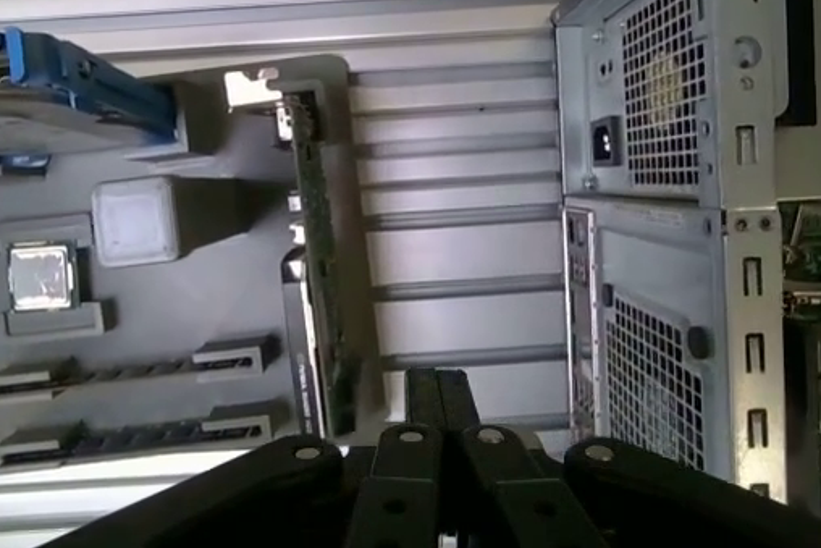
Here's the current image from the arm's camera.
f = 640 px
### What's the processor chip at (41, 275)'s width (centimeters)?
To grasp the processor chip at (41, 275), the gripper must open about 3.5 centimeters.

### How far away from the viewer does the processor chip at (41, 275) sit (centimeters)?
From the lens, the processor chip at (41, 275) is about 33.6 centimeters away.

